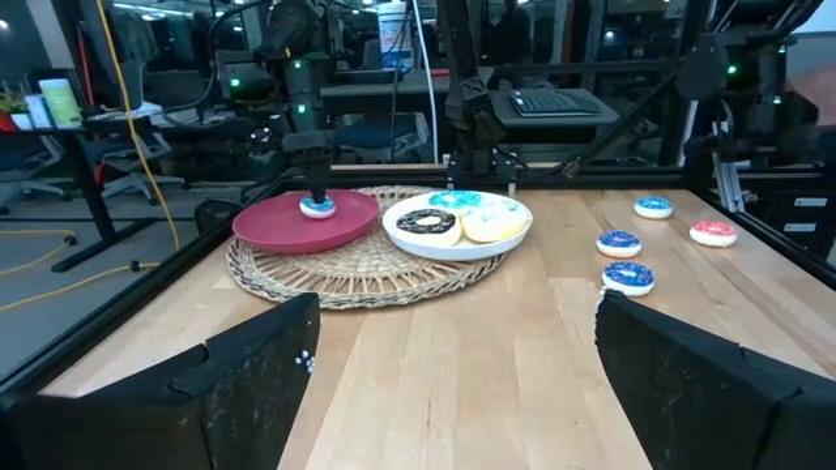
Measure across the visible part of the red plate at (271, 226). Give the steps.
True span ≈ 18.7 cm
Edges: (234, 228), (376, 216)
Span in pixels = sqrt((376 - 234)^2 + (228 - 216)^2) = 143 px
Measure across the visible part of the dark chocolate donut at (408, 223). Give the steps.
True span ≈ 7.4 cm
Edges: (396, 221), (455, 221)
Span in pixels = 455 - 396 = 59 px
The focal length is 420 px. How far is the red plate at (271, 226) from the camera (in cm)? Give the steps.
Distance from the camera = focal length * true span / span in pixels = 420 * 18.7 / 143 = 54.9 cm
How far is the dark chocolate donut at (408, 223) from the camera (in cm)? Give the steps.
Distance from the camera = focal length * true span / span in pixels = 420 * 7.4 / 59 = 52.7 cm
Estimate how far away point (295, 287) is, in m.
0.458
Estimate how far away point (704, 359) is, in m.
0.071
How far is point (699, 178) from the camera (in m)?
0.693
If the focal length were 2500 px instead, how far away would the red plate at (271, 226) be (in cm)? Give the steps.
Distance from the camera = focal length * true span / span in pixels = 2500 * 18.7 / 143 = 326.9 cm
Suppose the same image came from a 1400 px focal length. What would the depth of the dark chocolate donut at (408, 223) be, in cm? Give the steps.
Distance from the camera = focal length * true span / span in pixels = 1400 * 7.4 / 59 = 175.6 cm
